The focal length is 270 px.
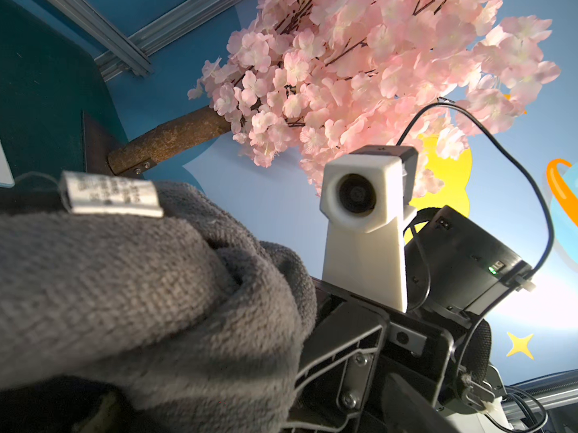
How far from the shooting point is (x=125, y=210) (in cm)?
5.9

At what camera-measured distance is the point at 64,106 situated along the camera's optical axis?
15.07 inches

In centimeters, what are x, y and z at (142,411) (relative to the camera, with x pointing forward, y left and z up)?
(6.5, 3.9, -4.9)

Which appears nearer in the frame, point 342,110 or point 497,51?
point 497,51

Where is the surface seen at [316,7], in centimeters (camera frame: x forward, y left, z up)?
(38.2, -3.3, 26.1)

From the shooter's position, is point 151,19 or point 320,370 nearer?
point 320,370

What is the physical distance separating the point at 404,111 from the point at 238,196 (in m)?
0.352

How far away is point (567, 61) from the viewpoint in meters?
0.583

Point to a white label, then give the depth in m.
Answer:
(111, 197), 0.060 m

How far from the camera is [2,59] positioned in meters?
0.306

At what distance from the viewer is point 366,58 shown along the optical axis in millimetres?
371

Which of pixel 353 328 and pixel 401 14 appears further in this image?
pixel 401 14

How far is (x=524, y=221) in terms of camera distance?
618 millimetres

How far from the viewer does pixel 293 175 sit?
1.959ft

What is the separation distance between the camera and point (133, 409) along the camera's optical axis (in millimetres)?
71

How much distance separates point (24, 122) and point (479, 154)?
77.1 centimetres

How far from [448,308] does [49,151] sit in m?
0.470

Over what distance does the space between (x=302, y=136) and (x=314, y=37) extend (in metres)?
0.124
